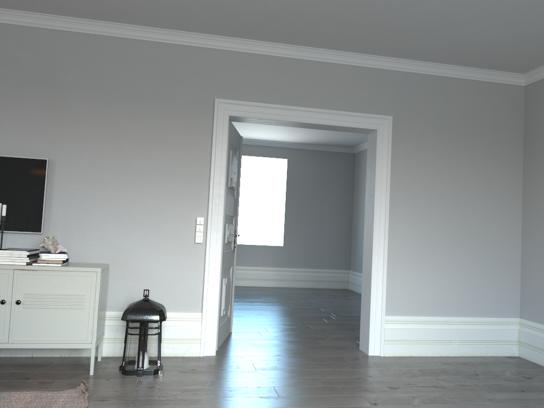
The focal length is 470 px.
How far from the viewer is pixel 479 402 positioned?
319 centimetres

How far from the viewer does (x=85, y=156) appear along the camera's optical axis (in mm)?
3894

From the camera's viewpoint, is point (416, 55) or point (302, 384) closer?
point (302, 384)

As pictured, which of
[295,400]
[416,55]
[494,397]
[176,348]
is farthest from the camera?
[416,55]

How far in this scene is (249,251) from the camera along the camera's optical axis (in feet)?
28.9

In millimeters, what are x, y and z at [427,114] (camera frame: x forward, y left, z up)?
(4498, -1489, 825)

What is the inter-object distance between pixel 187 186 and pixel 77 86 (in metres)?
1.22

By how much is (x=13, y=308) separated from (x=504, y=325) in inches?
167

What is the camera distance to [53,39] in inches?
153

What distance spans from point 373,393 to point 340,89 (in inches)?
102

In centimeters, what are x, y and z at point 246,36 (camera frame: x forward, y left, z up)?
(405, 22, 142)

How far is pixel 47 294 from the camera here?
3300 millimetres

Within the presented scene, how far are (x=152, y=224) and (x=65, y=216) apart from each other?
27.5 inches

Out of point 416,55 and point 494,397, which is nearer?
point 494,397

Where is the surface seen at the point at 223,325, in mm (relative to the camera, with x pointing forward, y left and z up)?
(4444, 459, -1179)

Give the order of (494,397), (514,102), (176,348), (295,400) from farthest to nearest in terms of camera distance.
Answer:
(514,102) > (176,348) > (494,397) > (295,400)

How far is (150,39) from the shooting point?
4.02 metres

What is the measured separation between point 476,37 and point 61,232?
3731 millimetres

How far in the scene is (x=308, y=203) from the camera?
9.07 m

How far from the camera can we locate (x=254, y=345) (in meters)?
4.43

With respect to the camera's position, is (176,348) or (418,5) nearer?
(418,5)

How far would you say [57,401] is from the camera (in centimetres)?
281

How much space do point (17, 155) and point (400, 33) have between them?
3.25 m
